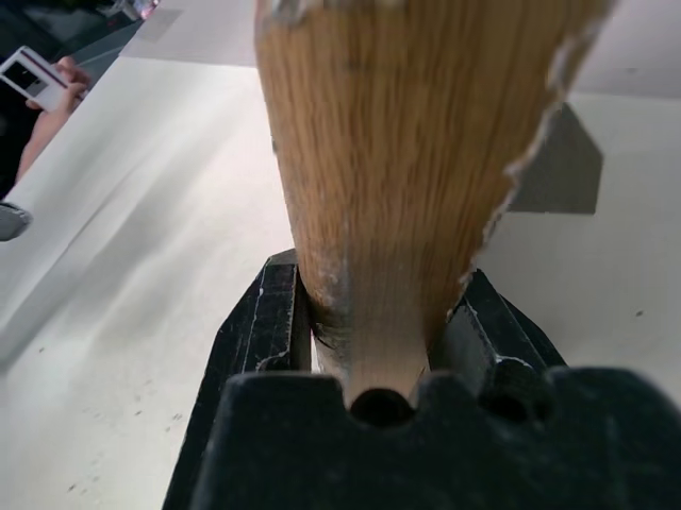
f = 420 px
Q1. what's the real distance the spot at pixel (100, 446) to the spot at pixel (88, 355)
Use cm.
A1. 7.1 centimeters

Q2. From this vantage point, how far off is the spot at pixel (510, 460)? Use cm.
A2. 4.8 centimeters

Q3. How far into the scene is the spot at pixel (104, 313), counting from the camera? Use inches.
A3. 11.4 inches

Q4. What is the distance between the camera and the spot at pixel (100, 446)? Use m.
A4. 0.229 meters

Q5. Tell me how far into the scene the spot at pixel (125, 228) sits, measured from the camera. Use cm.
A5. 33.5 centimeters

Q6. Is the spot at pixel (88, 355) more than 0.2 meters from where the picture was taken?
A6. yep

